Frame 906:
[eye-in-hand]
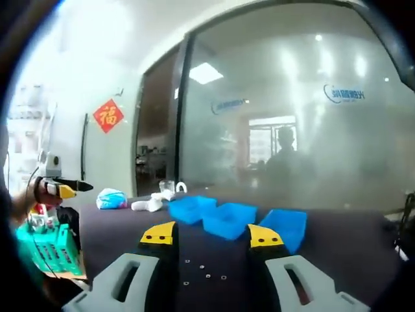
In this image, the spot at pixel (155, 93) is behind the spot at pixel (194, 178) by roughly four hundred twenty-four millimetres.
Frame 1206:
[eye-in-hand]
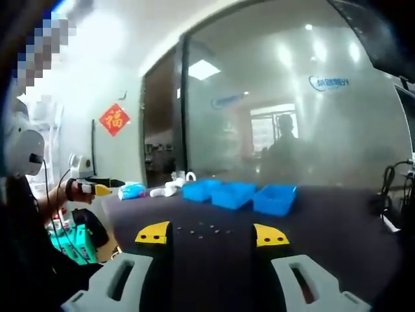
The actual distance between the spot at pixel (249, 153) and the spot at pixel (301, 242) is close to five hundred ninety-four millimetres.
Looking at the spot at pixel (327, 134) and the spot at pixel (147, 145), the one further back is the spot at pixel (147, 145).
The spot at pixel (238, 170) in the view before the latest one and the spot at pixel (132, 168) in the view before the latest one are one thousand four hundred thirty-one millimetres apart.
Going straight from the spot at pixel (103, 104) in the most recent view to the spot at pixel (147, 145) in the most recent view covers eight hundred seventy-two millimetres.
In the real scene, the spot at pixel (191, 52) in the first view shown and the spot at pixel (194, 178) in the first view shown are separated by one thousand seventy-nine millimetres, point to point.
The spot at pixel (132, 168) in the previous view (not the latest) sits one thousand five hundred thirty-five millimetres from the camera.
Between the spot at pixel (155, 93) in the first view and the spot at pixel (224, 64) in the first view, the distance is nine hundred forty-three millimetres.
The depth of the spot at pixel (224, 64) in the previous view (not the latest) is seven hundred thirty-seven millimetres.
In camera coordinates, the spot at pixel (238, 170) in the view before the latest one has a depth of seven hundred five millimetres.
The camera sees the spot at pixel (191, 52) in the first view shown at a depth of nine hundred thirty millimetres.
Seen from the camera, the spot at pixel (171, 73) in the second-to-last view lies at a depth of one thousand one hundred fifty-eight millimetres.
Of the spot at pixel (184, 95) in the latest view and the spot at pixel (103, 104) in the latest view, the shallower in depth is the spot at pixel (184, 95) in the latest view.
